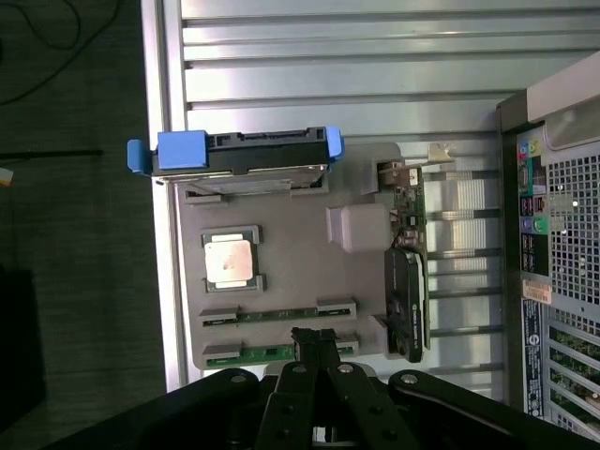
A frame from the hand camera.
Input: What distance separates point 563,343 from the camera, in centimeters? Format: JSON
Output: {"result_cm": 33.1}
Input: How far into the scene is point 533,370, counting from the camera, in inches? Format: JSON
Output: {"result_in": 14.3}
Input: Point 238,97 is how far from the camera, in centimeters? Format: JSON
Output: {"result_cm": 35.9}
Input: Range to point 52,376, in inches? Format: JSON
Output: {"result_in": 47.3}
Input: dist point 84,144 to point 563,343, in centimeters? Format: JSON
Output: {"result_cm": 131.7}
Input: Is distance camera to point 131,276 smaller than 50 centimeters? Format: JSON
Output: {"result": false}
